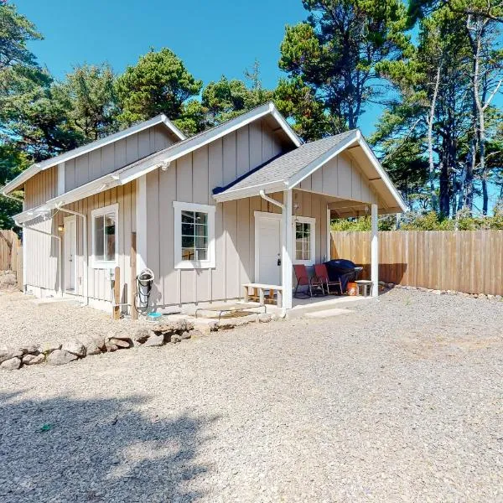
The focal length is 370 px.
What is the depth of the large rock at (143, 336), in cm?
596.5
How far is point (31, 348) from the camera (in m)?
5.039
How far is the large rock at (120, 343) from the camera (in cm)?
573.0
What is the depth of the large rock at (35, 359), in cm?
501.2
